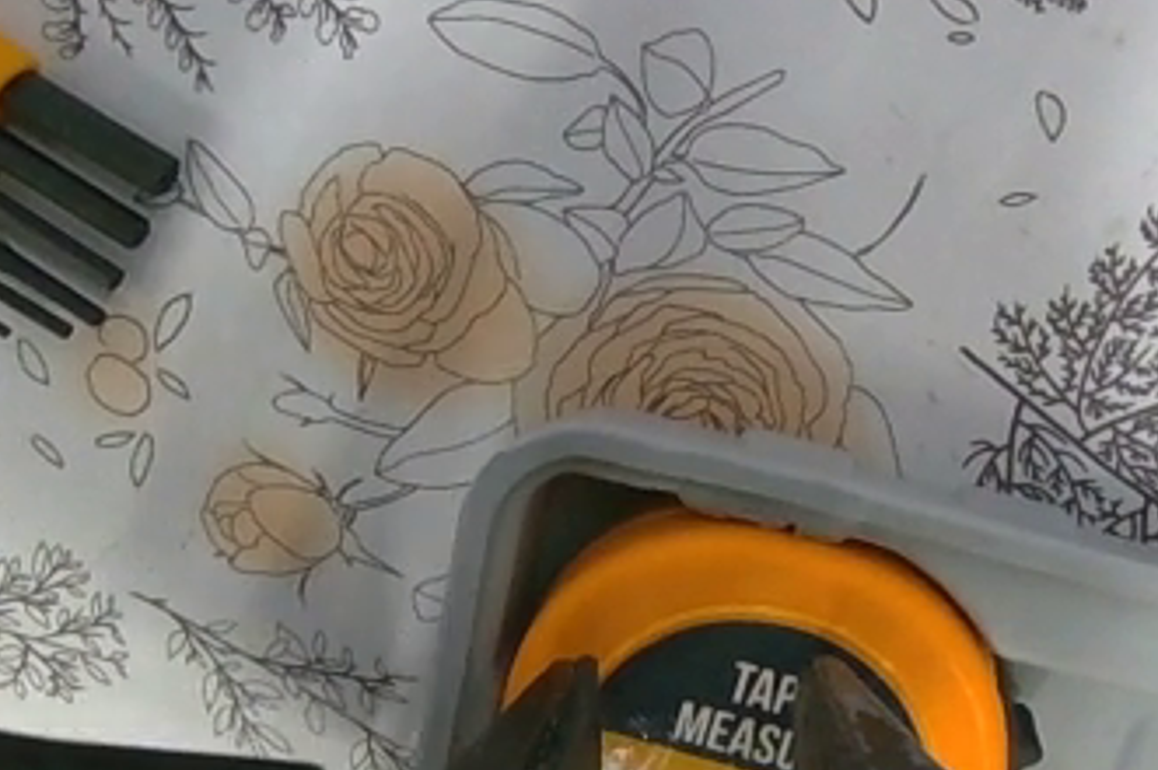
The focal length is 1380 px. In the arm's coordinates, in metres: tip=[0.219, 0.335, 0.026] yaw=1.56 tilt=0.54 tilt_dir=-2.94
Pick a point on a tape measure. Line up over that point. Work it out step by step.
Tape measure: pixel (701, 614)
Where the gripper would land: (697, 688)
Offset right in the image ≈ 0.000 m
Offset up in the image ≈ 0.008 m
Image right, in the arm's axes = (cos(yaw), sin(yaw)) = (cos(1.56), sin(1.56)) = (0.011, 1.000)
Image up, in the arm's axes = (-sin(yaw), cos(yaw)) = (-1.000, 0.011)
Move = offset right × image right + offset up × image up = 0.000 × (0.011, 1.000) + 0.008 × (-1.000, 0.011) = (-0.008, 0.000) m
Goal = tip + move = (0.219, 0.335) + (-0.008, 0.000) = (0.211, 0.335) m
Length of the move = √((-0.008)² + 0.000²) = 0.008 m
Already lined up (within 0.02 m)? 0.008 < 0.02, so yes
